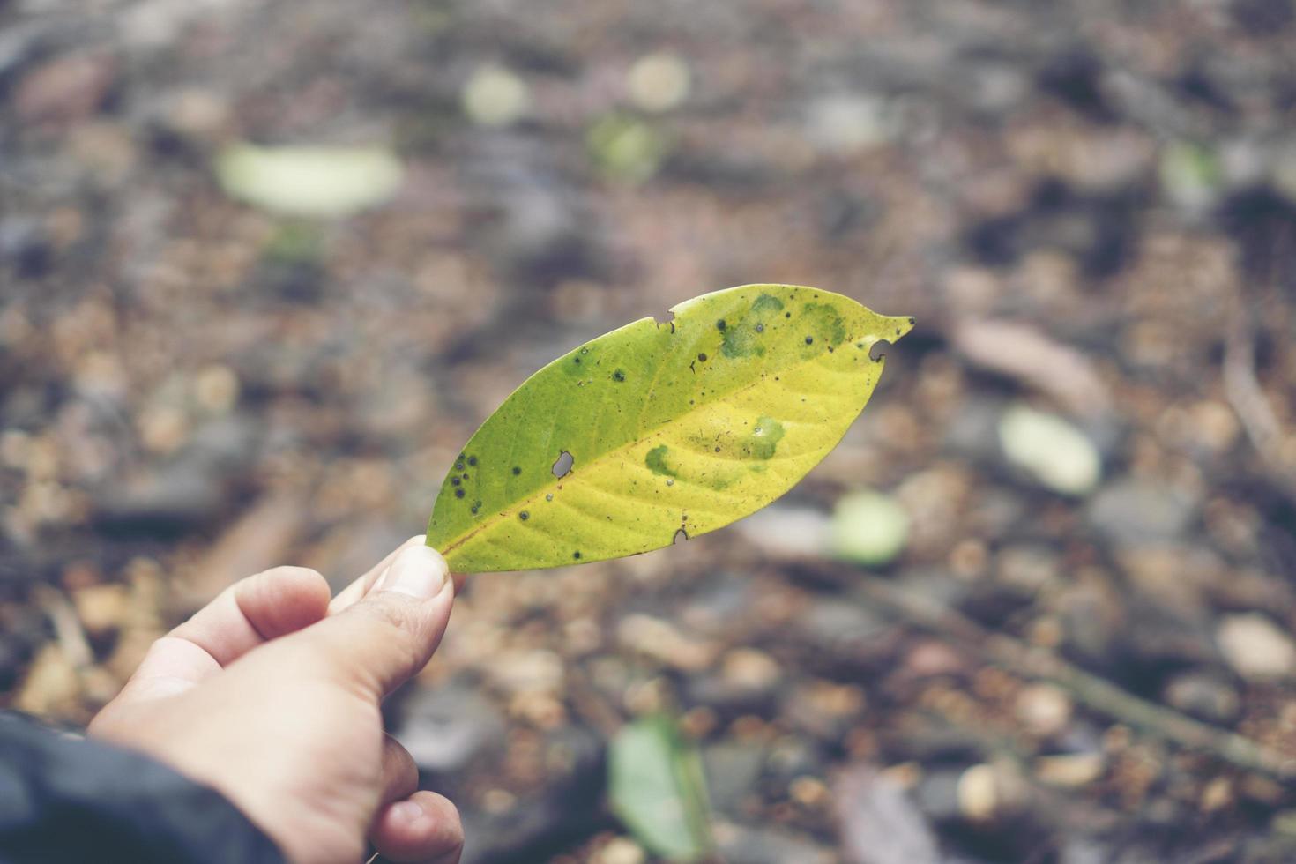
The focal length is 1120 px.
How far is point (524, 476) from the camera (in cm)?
29.2
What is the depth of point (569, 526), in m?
0.292
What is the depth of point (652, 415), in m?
0.286
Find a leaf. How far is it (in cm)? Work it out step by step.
Location: (661, 429)
Opposite edges: (428, 538), (910, 320)
Size in pixels = √((910 − 428)² + (538 − 320)²) = 529 px
Actual size ≈ 13.5 cm
Depth = focal length × actual size / size in pixels = 1120 × 13.5 / 529 = 28.6 cm
